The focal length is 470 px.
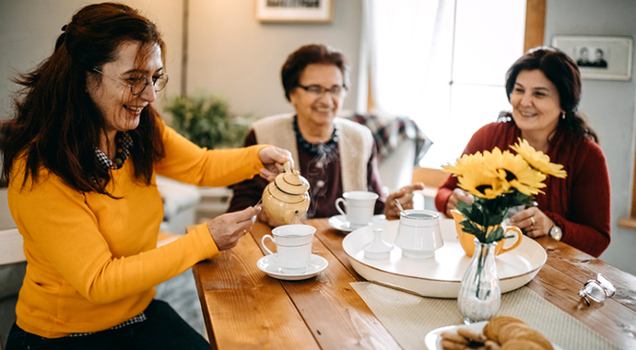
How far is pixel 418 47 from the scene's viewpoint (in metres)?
2.99

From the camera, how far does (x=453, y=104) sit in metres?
2.92

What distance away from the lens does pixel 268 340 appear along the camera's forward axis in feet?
2.84

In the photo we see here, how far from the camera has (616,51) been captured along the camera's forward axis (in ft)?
7.64

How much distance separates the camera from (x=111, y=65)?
3.90ft

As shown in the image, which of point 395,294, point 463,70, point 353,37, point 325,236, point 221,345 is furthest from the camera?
point 353,37

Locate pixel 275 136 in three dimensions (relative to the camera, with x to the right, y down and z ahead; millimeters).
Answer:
(-190, -169, 2094)

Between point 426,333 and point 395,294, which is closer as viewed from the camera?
point 426,333

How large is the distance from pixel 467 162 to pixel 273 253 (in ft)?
1.94

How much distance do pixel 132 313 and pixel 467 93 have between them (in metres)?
2.26

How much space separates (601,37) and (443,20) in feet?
2.83

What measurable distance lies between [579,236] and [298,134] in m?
1.17

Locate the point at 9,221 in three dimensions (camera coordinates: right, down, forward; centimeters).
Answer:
(-96, 14, 147)

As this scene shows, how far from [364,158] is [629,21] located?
1.48 metres

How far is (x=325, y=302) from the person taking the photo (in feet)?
3.36

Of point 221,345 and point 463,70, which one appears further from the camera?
point 463,70

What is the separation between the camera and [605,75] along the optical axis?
93.3 inches

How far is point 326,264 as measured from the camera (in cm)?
120

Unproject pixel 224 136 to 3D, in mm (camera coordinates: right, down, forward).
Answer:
(-654, -267, 3309)

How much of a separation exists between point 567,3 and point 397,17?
103cm

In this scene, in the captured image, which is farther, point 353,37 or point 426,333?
point 353,37

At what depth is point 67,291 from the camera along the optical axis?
1213 mm

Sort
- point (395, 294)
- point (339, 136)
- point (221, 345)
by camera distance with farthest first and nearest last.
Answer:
point (339, 136), point (395, 294), point (221, 345)
